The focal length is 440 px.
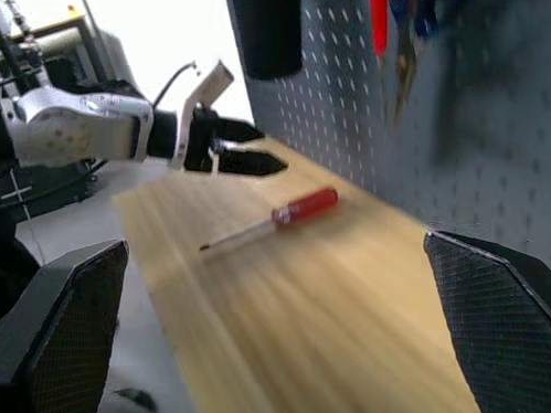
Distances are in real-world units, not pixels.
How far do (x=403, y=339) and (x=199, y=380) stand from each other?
176 millimetres

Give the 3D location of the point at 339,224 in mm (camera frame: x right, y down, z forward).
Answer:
(74, 22, 515)

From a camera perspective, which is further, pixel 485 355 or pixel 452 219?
pixel 452 219

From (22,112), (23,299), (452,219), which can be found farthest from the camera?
(452,219)

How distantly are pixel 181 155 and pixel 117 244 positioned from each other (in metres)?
0.334

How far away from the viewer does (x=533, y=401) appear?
0.069 m

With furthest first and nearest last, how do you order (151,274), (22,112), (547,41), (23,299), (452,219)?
1. (151,274)
2. (452,219)
3. (22,112)
4. (547,41)
5. (23,299)

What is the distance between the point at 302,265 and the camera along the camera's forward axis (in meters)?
0.467

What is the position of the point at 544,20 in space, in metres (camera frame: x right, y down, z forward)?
(0.161, -0.112, 0.278)

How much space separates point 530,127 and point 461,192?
98 mm

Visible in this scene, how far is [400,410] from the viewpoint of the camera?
308 mm

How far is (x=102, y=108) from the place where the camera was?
375mm

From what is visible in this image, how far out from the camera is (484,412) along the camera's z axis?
8.3cm

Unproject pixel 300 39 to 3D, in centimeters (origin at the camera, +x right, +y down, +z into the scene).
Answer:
(2.5, -16.9, 44.9)

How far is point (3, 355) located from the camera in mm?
56

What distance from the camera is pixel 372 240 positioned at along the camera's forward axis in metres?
0.477

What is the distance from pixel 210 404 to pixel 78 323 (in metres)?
0.311

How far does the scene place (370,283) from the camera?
1.388 feet

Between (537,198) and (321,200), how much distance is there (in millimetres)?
249

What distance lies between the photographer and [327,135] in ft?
1.925

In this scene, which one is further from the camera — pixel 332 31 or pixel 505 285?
pixel 332 31

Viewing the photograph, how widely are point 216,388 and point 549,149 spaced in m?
0.307

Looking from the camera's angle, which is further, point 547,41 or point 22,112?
point 22,112
